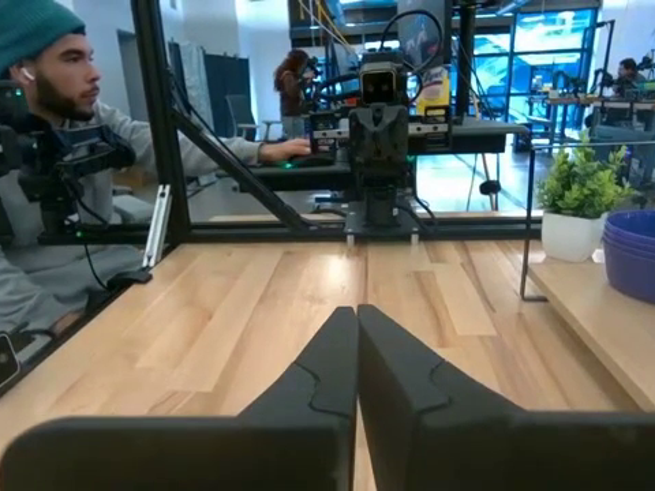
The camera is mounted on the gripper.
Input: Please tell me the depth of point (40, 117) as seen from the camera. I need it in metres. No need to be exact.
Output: 0.70
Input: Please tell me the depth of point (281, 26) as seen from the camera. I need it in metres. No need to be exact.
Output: 4.33
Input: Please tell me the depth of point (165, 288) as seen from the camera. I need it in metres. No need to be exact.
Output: 0.60
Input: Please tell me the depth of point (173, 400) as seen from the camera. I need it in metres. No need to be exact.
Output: 0.38
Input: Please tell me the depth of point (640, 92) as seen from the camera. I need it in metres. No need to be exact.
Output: 3.71
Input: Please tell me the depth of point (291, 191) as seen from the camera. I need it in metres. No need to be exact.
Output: 1.03
